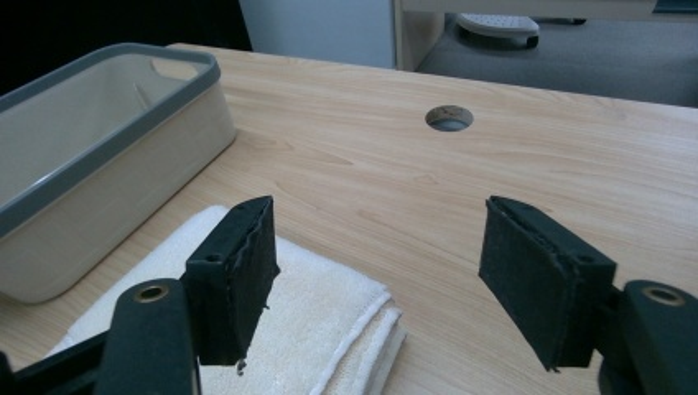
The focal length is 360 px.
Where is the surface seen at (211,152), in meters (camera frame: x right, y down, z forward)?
(-0.142, -0.047, 0.371)

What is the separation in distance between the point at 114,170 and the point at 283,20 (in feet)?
4.697

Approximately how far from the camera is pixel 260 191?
33.7 cm

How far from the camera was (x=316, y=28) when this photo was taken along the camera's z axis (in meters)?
1.491

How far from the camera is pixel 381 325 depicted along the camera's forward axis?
185mm

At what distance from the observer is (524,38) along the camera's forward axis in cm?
169.0

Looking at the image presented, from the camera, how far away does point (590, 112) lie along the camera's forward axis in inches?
13.89

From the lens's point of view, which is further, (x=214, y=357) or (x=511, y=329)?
(x=511, y=329)

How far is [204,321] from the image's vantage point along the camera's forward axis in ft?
0.225

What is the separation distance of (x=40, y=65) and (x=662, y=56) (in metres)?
2.156

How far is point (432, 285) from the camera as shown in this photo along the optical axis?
0.805ft

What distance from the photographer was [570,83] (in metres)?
1.395

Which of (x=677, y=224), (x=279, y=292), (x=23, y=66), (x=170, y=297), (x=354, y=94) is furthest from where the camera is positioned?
(x=23, y=66)

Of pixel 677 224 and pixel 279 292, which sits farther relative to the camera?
pixel 677 224

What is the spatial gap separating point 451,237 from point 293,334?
14.2 centimetres

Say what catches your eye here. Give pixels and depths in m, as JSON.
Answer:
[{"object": "bin", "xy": [106, 140], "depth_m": 0.270}]

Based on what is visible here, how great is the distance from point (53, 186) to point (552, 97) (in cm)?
45.3

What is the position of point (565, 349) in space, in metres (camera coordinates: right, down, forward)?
(0.042, 0.030, 0.069)
